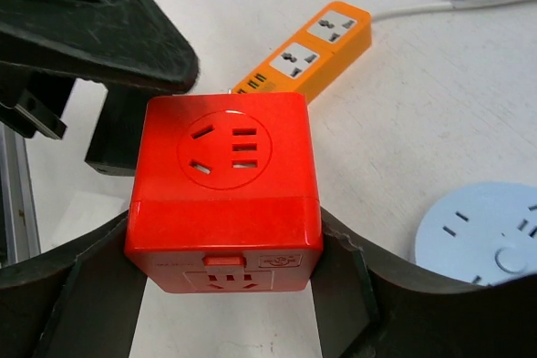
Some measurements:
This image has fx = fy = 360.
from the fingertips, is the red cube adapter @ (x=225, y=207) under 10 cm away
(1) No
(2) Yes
2
